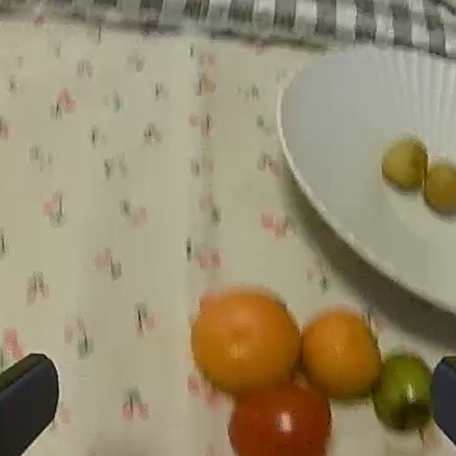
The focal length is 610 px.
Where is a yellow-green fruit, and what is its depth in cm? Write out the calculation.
Position in the image: (404, 159)
Endpoints: (399, 188), (409, 137)
Span in the image = sqrt((409 - 399)**2 + (188 - 137)**2) = 52 px
Actual span ~ 3.1 cm
Distance from the camera = focal length * actual span / span in the image = 610 * 3.1 / 52 = 36.4 cm
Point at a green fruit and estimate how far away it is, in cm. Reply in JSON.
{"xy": [404, 386], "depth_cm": 23.5}
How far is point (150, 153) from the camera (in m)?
0.321
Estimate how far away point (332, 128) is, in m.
0.333
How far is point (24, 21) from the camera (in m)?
0.378
